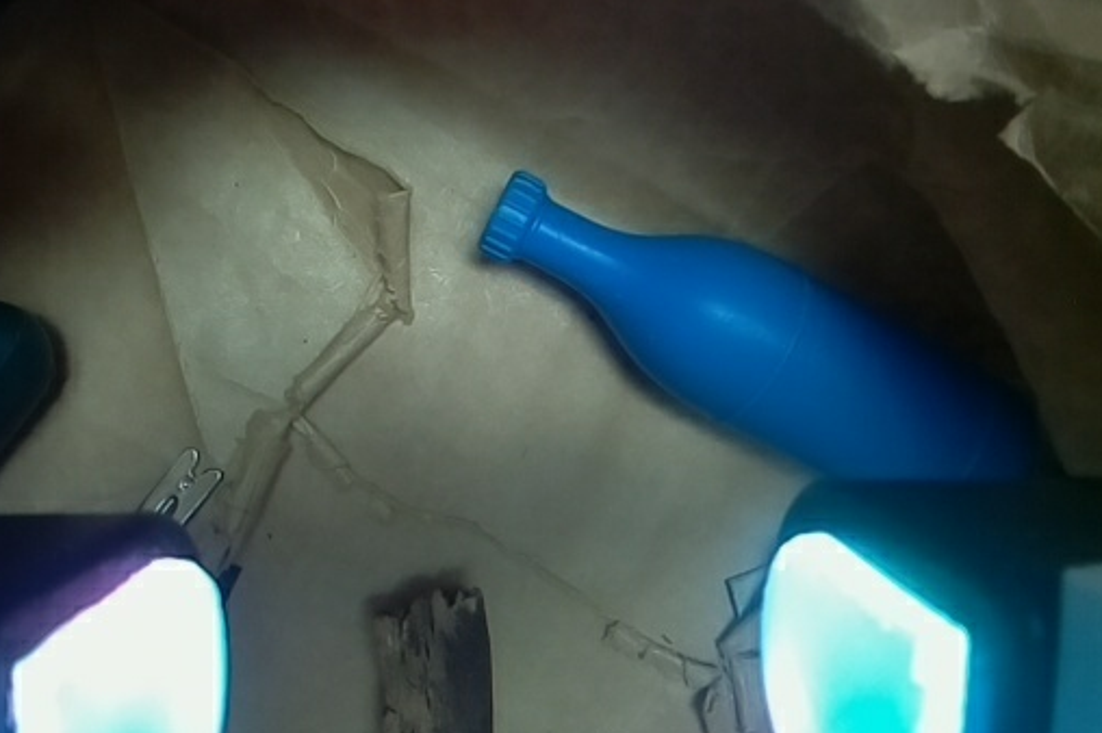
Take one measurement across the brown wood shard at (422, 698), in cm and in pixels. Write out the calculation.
Physical span ≈ 2.2 cm
Edges: (378, 701), (490, 694)
Apparent span = √((490 − 378)² + (701 − 694)²) = 112 px
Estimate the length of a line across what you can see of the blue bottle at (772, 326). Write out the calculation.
Physical span ≈ 3.1 cm
Edges: (725, 421), (801, 269)
Apparent span = √((801 − 725)² + (421 − 269)²) = 170 px
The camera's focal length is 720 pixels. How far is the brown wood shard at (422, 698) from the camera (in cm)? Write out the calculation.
Distance = focal length × physical span ÷ apparent span = 720 × 2.2 ÷ 112 = 14.1 cm
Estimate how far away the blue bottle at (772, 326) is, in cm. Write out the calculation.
Distance = focal length × physical span ÷ apparent span = 720 × 3.1 ÷ 170 = 13.1 cm
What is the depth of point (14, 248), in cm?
14.3
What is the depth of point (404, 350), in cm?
14.9
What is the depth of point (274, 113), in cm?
14.6
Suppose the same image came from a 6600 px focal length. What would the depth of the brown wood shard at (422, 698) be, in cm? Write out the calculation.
Distance = focal length × physical span ÷ apparent span = 6600 × 2.2 ÷ 112 = 129.6 cm
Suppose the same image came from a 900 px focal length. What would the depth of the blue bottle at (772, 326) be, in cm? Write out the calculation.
Distance = focal length × physical span ÷ apparent span = 900 × 3.1 ÷ 170 = 16.4 cm
